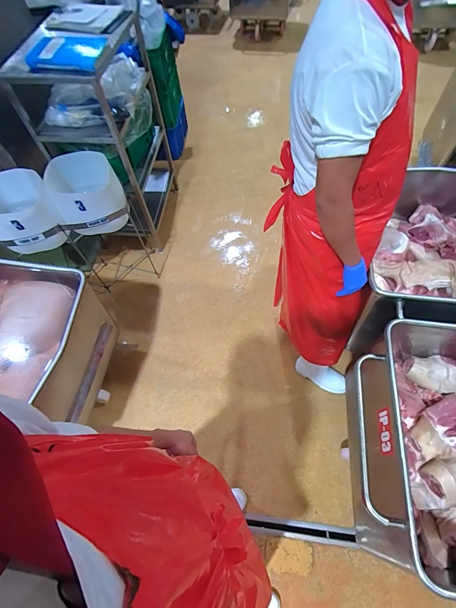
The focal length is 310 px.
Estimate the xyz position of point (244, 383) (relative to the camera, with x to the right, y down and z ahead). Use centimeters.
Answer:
(8.1, 38.7, 152.8)

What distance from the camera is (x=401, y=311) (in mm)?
1025

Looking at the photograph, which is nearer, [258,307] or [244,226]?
[258,307]

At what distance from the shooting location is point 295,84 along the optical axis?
682 millimetres

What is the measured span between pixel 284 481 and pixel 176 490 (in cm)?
108.3

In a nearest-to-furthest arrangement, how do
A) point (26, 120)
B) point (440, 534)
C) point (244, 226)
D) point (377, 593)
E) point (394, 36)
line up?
1. point (394, 36)
2. point (440, 534)
3. point (377, 593)
4. point (26, 120)
5. point (244, 226)

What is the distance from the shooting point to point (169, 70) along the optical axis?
6.825 ft

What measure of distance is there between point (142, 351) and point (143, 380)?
0.530 feet

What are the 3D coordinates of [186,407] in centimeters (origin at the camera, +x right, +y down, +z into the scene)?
(-19.7, 49.5, 148.9)

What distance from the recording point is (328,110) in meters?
0.621

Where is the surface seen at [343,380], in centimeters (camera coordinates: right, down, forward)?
(52.9, 35.0, 143.3)

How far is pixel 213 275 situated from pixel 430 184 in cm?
114.9

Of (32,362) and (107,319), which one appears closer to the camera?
(32,362)

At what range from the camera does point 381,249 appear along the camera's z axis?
132.5 cm

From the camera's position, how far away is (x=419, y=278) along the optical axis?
127.8 centimetres

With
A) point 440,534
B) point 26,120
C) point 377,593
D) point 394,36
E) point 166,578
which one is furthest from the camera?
point 26,120

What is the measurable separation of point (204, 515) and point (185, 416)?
105.0 cm

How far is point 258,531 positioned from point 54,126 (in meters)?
1.878

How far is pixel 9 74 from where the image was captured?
3.999 ft

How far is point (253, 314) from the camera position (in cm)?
172.0

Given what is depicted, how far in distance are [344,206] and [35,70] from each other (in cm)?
123.8

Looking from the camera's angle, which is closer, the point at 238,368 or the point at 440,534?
the point at 440,534

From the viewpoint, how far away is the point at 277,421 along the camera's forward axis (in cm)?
143.6
